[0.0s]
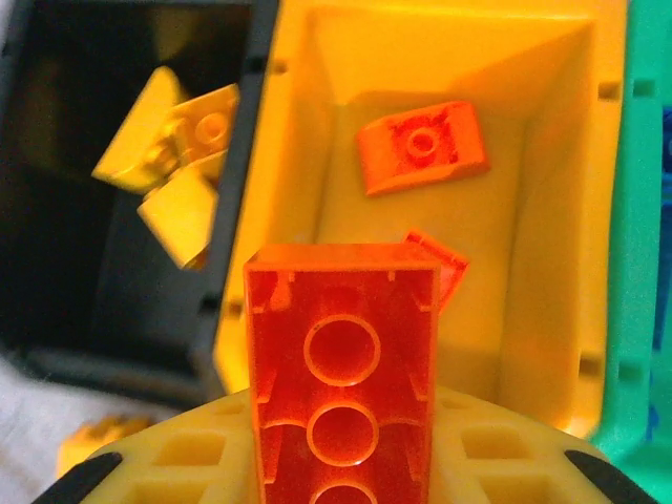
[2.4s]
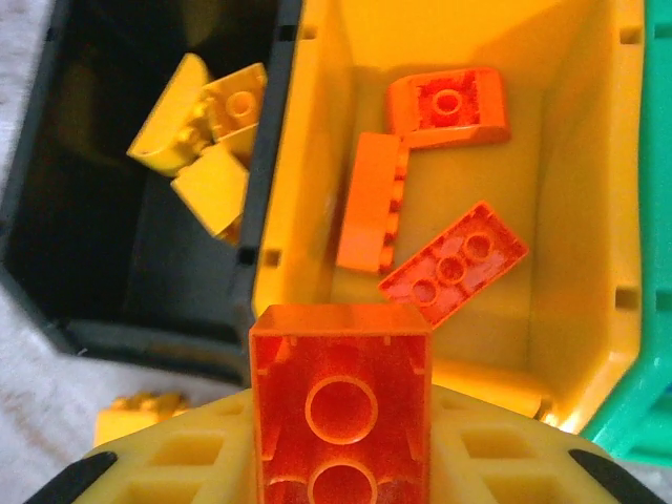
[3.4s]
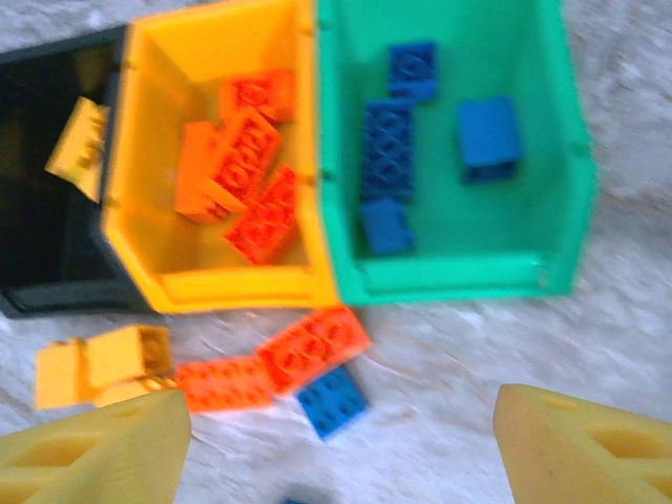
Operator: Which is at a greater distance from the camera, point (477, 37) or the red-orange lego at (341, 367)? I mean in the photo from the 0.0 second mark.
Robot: Between point (477, 37) and the red-orange lego at (341, 367), the more distant from the lens is point (477, 37).
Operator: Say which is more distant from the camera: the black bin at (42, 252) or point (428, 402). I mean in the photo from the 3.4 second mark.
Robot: Of the black bin at (42, 252) and point (428, 402), the one with the larger depth is the black bin at (42, 252).
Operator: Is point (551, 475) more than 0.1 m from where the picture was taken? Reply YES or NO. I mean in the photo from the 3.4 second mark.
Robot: NO
